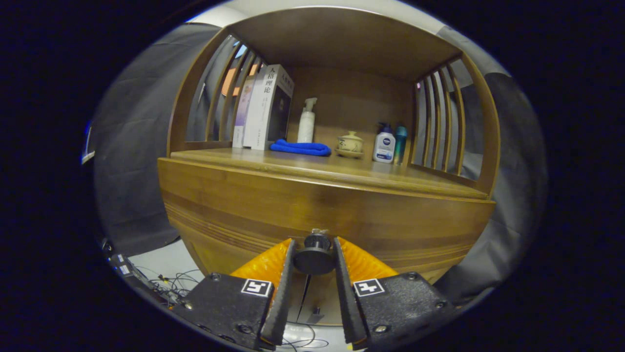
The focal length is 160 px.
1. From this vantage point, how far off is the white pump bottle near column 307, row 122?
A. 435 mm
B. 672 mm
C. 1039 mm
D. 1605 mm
A.
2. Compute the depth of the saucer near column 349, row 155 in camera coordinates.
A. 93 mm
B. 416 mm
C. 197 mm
B.
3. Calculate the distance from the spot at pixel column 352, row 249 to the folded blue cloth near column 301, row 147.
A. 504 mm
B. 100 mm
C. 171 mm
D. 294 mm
D.
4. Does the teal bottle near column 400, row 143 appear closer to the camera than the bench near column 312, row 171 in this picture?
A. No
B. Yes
A.
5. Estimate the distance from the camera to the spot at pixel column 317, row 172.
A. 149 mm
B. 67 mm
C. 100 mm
A.
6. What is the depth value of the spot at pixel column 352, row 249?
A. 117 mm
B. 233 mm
A.
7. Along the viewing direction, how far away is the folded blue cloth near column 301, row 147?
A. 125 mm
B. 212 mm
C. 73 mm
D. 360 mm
D.
